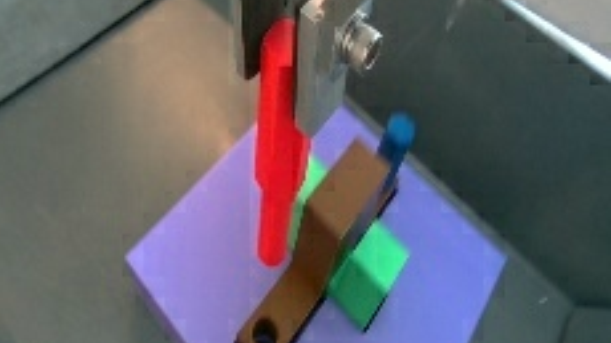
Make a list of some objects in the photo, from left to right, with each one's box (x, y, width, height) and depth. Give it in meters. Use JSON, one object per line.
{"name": "green block", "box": [290, 157, 119, 173], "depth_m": 0.289}
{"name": "blue peg", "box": [377, 112, 40, 79], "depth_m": 0.321}

